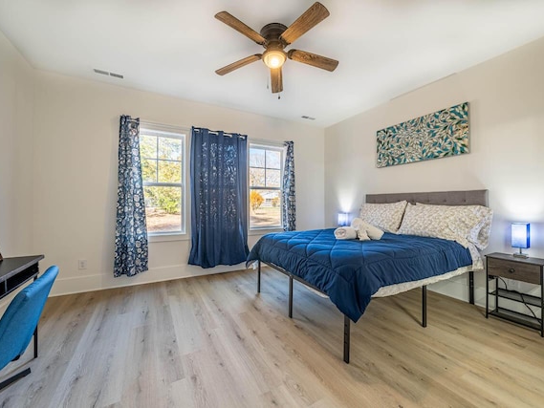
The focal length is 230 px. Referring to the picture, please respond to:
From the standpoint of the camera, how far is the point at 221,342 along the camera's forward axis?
1950 mm

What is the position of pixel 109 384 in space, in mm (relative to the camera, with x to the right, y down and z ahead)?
(-1041, 1154, 1492)

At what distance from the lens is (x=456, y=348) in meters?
1.89

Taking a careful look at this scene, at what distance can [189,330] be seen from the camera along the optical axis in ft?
7.00

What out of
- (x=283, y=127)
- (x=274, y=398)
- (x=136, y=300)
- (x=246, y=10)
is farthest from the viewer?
(x=283, y=127)

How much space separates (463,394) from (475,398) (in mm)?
57

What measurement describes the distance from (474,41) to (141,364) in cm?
406

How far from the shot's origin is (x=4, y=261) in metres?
1.71

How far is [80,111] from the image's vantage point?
3.01 m

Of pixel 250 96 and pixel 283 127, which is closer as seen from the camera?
pixel 250 96

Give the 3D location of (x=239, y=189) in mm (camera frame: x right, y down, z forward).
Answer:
(-550, -243, 3929)

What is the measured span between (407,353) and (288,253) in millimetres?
1225

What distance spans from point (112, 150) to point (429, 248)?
3946mm

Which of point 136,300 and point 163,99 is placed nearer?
point 136,300

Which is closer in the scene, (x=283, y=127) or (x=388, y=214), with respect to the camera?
(x=388, y=214)

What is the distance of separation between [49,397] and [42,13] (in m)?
2.91

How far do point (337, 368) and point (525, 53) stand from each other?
3459 millimetres

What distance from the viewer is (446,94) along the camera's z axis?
2.97 m

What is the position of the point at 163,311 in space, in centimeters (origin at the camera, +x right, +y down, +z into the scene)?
(-117, 115, 251)

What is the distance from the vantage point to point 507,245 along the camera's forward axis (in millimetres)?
2505

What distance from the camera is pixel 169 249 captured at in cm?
353

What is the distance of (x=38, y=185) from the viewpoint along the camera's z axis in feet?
9.27

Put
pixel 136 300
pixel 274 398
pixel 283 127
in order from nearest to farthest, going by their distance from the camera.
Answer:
pixel 274 398 < pixel 136 300 < pixel 283 127
